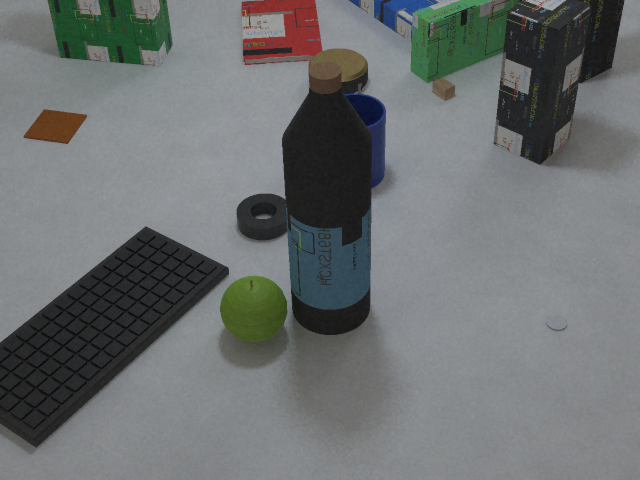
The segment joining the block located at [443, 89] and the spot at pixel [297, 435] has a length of 2.0ft.
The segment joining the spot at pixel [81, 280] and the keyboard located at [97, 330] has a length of 0.3ft.
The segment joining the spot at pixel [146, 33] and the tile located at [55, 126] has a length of 0.7ft.
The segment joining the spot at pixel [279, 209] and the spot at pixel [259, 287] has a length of 0.6ft.
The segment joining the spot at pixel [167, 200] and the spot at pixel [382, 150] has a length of 0.9ft.
